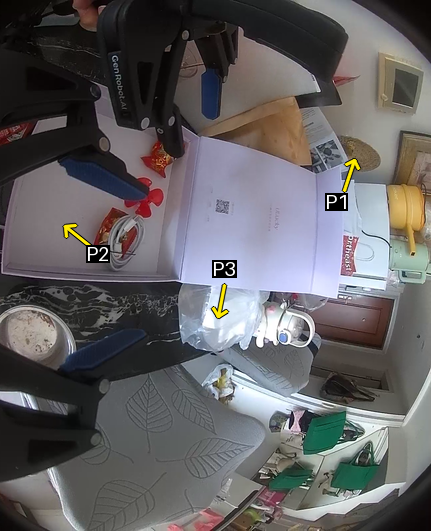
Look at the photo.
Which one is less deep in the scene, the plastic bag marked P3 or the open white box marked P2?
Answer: the open white box
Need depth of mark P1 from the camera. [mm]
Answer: 489 millimeters
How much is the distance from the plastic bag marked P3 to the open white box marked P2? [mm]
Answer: 237 millimeters
